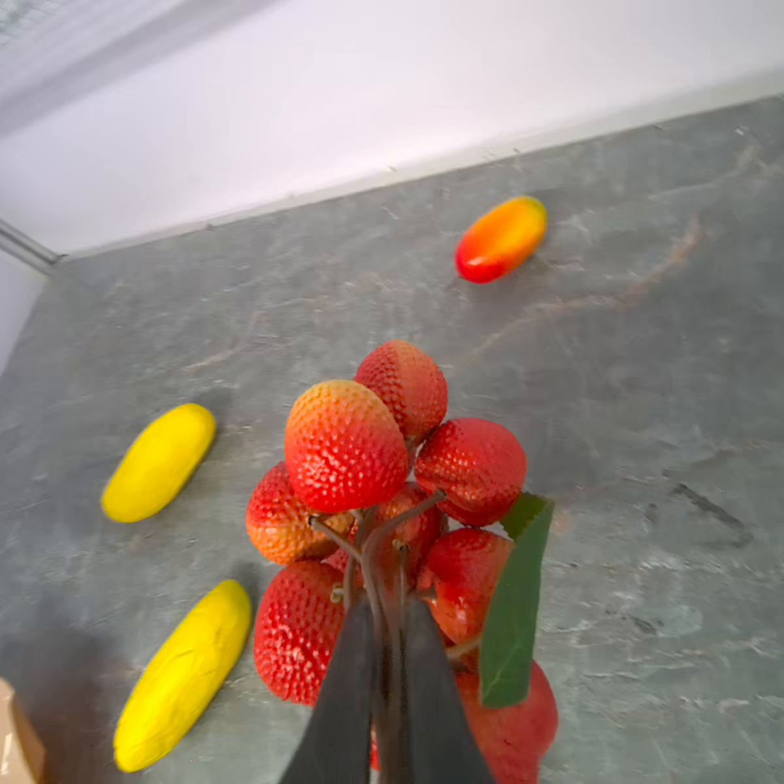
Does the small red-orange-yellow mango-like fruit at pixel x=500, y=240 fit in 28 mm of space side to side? No.
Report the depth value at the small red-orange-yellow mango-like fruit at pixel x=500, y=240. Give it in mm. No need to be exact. 328
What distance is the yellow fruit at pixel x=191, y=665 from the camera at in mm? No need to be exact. 303
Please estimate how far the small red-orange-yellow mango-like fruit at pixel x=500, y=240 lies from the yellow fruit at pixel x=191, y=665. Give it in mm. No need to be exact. 358
